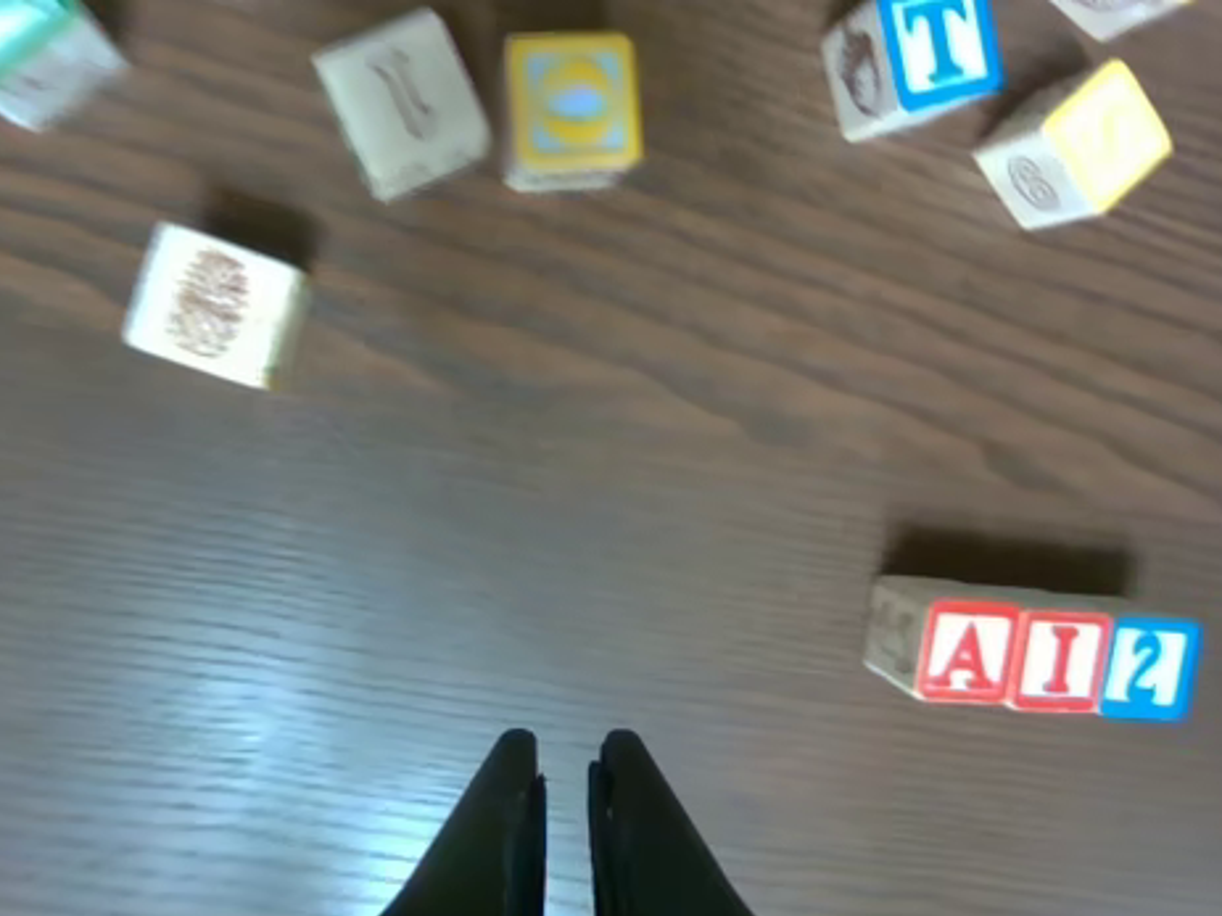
Is the claim 'the yellow block at 1109,133 is not on the left side of the photo' correct? yes
Would the blue block at 1149,671 sit on the right once the photo is rotated through 180 degrees? no
Which side should I shove the blue block at 1149,671 from, right or left, so it slides out of the frame across the more distant side edge? right
